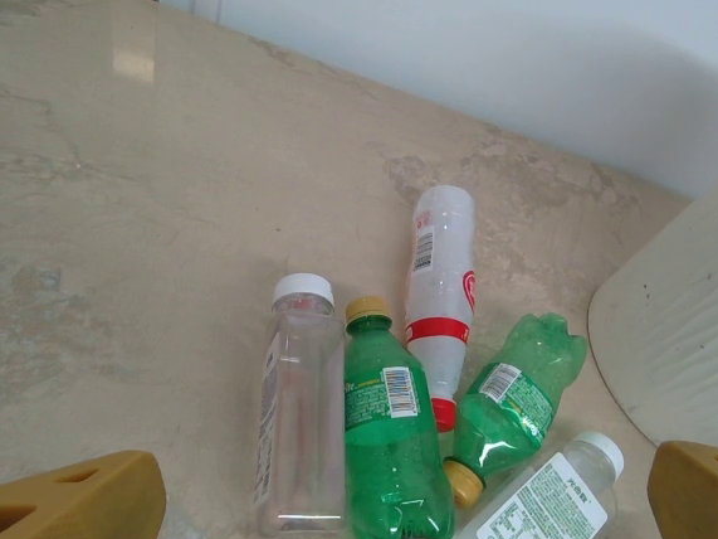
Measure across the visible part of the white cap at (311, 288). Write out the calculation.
Physical size ≈ 3.6 cm
Opposite edges: (276, 287), (331, 290)
Size in pixels = sqrt((331 - 276)^2 + (290 - 287)^2) = 55 px
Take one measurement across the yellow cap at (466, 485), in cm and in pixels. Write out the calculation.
Physical size ≈ 2.7 cm
Opposite edges: (459, 462), (472, 505)
Size in pixels = sqrt((472 - 459)^2 + (505 - 462)^2) = 45 px
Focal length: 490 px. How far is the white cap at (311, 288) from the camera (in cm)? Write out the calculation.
Depth = focal length * physical size / size in pixels = 490 * 3.6 / 55 = 32.1 cm
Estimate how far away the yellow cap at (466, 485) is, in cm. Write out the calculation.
Depth = focal length * physical size / size in pixels = 490 * 2.7 / 45 = 29.4 cm
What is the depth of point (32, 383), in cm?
27.3
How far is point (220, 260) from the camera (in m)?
0.364
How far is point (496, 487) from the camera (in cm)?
32.4
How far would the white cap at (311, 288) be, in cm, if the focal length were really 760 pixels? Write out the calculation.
Depth = focal length * physical size / size in pixels = 760 * 3.6 / 55 = 49.7 cm
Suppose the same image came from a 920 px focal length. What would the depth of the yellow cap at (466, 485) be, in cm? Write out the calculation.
Depth = focal length * physical size / size in pixels = 920 * 2.7 / 45 = 55.2 cm
